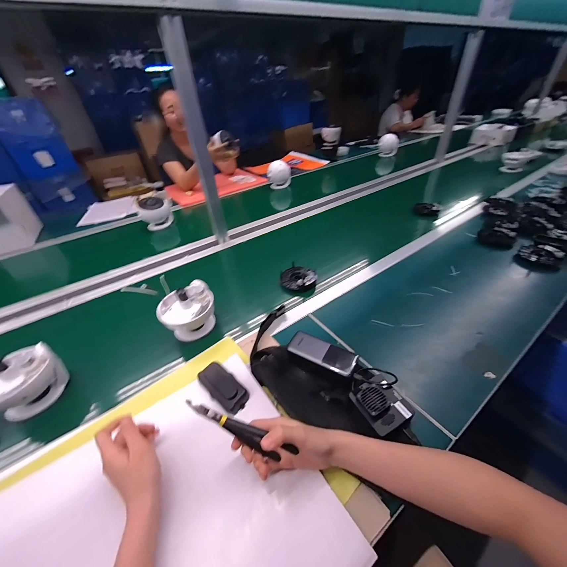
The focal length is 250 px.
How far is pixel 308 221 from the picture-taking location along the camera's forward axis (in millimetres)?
2089

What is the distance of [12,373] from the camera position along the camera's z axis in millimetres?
454

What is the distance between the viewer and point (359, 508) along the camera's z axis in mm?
331

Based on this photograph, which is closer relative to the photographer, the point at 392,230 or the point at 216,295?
the point at 216,295

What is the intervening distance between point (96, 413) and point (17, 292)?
0.904m

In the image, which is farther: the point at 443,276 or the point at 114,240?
the point at 114,240

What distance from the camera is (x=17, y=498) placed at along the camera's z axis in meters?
0.372

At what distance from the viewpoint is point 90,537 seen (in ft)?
1.218

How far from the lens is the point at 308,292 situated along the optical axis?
27.48 inches

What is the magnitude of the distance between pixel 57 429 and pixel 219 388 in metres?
0.378

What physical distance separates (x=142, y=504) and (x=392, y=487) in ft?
1.048

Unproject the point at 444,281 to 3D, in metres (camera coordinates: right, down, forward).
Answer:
(0.440, -0.007, 0.683)

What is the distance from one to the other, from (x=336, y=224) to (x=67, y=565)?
2.040 meters

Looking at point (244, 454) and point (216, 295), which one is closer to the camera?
point (244, 454)

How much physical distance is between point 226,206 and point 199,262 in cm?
81.3

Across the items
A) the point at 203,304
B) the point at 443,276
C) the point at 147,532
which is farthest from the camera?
the point at 443,276

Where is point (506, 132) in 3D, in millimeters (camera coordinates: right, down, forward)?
(1544, -1047, 1728)

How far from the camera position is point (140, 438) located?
0.353 metres

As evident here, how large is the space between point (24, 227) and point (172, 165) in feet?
2.334

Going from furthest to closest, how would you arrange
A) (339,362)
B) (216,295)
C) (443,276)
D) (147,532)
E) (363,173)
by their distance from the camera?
(363,173) → (216,295) → (443,276) → (339,362) → (147,532)

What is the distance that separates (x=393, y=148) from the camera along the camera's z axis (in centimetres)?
168.1

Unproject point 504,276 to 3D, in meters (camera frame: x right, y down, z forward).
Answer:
(0.620, -0.020, 0.701)

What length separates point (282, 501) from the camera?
34.4 cm
